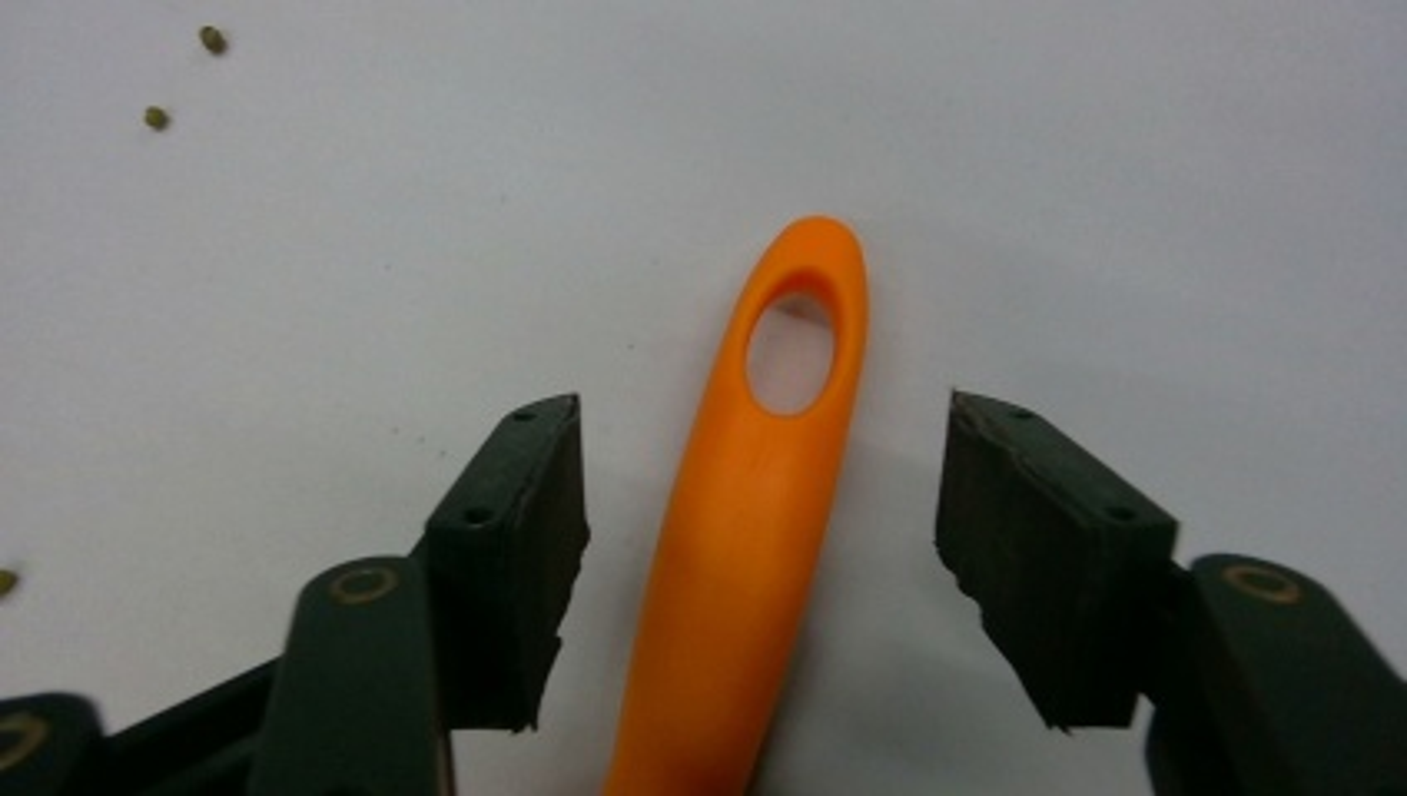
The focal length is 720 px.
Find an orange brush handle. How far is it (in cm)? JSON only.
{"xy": [758, 469], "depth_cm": 11.1}
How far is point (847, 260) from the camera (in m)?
0.122
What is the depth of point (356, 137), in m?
0.144
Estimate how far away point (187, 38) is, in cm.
15.1
